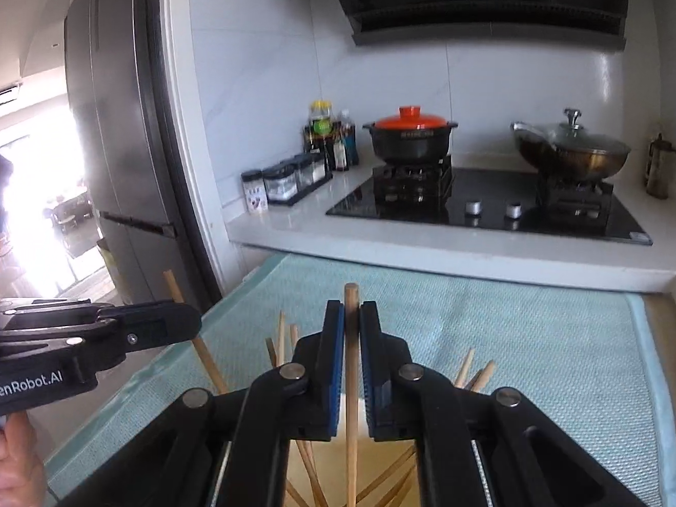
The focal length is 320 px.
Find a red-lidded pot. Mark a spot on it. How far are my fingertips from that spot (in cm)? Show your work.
Where the fingertips would meet: pixel (352, 312), depth ≈ 12.9 cm
Red-lidded pot: pixel (410, 138), depth ≈ 71.8 cm
Ahead = object depth - fingertip depth = 71.8 - 12.9 = 58.9 cm
Right of the fingertips ≈ 14.1 cm
Down from the fingertips ≈ -24.2 cm
Distance = sqrt(ahead^2 + right^2 + down^2) = sqrt(58.9^2 + 14.1^2 + (-24.2)^2) = 65.2 cm
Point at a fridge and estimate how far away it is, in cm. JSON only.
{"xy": [134, 173], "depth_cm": 80.7}
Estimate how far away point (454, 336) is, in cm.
42.0
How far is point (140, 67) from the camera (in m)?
0.601
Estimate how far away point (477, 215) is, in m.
0.627
